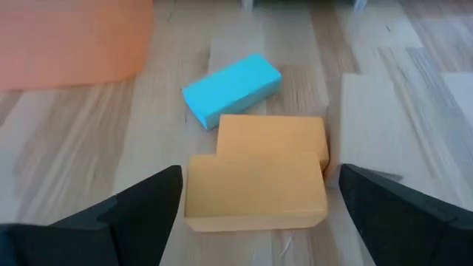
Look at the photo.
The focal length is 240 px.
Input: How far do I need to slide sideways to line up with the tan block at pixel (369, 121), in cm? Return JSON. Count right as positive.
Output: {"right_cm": 6}
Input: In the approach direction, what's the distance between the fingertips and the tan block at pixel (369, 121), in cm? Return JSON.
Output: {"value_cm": 2}
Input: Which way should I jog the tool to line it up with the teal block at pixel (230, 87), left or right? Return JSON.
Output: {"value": "left"}
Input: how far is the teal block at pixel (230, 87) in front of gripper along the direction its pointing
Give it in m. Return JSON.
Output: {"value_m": 0.06}
